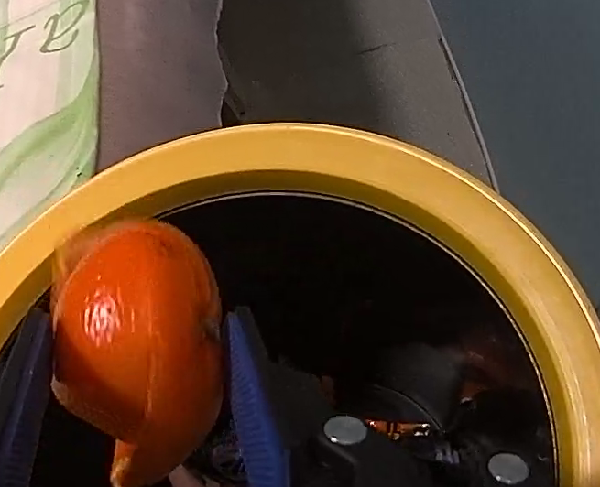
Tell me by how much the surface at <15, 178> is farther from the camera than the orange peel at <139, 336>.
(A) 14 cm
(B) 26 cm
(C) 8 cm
(B) 26 cm
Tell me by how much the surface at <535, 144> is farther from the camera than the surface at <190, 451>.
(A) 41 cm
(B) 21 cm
(A) 41 cm
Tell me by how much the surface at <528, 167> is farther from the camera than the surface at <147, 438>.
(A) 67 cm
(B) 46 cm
(B) 46 cm
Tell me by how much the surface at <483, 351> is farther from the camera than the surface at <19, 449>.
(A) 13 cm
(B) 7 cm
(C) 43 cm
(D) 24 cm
(A) 13 cm
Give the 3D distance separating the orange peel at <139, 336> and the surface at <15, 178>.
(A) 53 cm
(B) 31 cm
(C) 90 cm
(B) 31 cm
